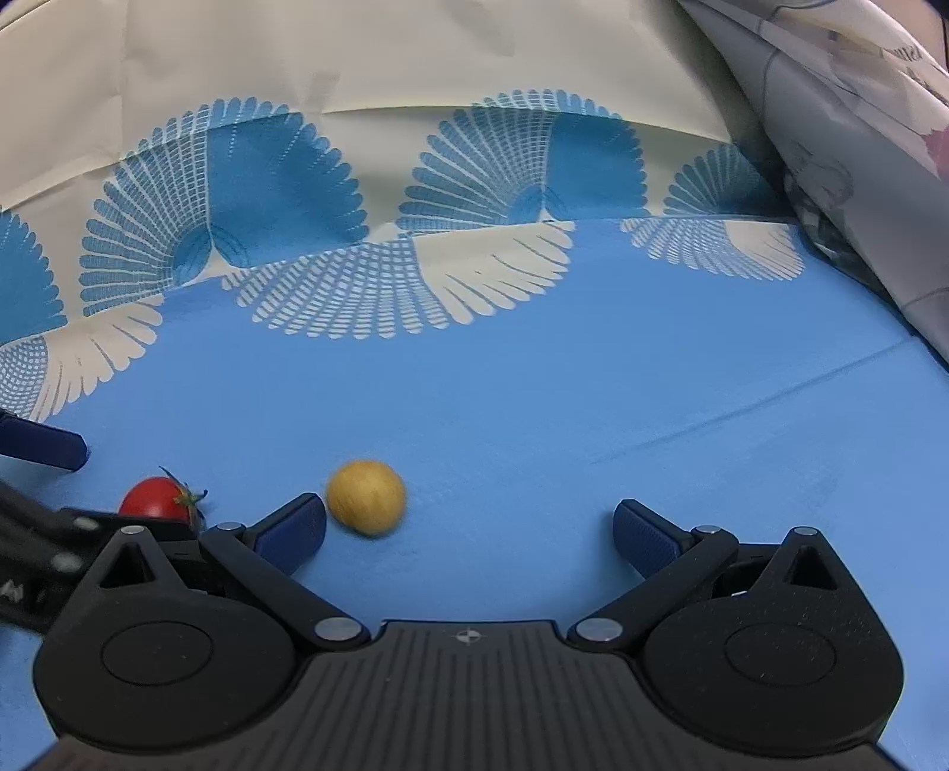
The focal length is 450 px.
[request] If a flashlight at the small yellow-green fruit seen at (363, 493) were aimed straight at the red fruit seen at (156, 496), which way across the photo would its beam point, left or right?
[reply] left
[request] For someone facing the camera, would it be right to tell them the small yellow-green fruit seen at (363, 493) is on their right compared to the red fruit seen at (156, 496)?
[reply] no
